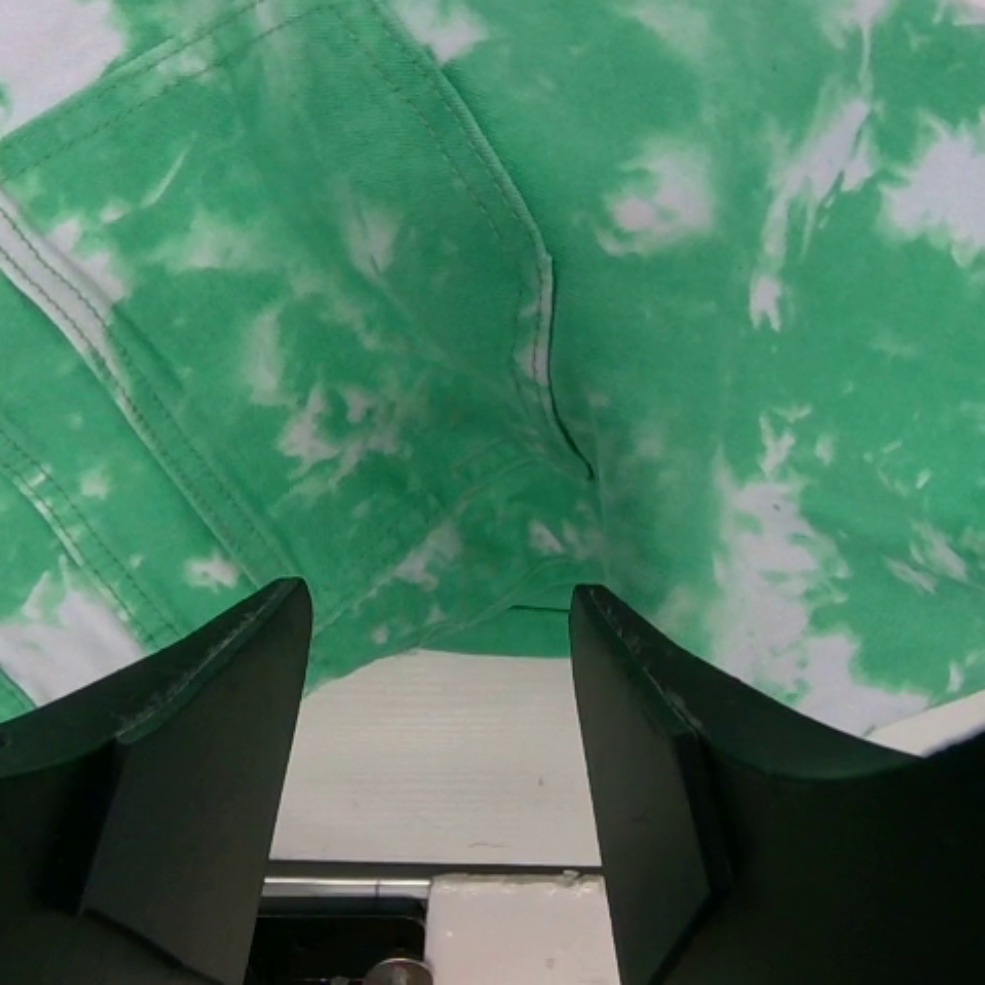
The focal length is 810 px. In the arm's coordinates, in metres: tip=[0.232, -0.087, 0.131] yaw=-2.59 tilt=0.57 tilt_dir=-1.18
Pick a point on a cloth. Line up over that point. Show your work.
Cloth: pixel (448, 312)
Where the gripper would land: (419, 457)
Offset right in the image ≈ 0.006 m
Offset up in the image ≈ 0.048 m
Image right, in the arm's axes = (cos(yaw), sin(yaw)) = (cos(-2.59), sin(-2.59)) = (-0.852, -0.524)
Image up, in the arm's axes = (-sin(yaw), cos(yaw)) = (0.524, -0.852)
Move = offset right · image right + offset up · image up = 0.006 · (-0.852, -0.524) + 0.048 · (0.524, -0.852) = (0.020, -0.044) m
New position = tip + move = (0.232, -0.087) + (0.020, -0.044) = (0.252, -0.131) m
Length of the move = √(0.020² + (-0.044)²) = 0.048 m
Lined up to begin with (within 0.02 m)? 0.048 ≥ 0.02, so no
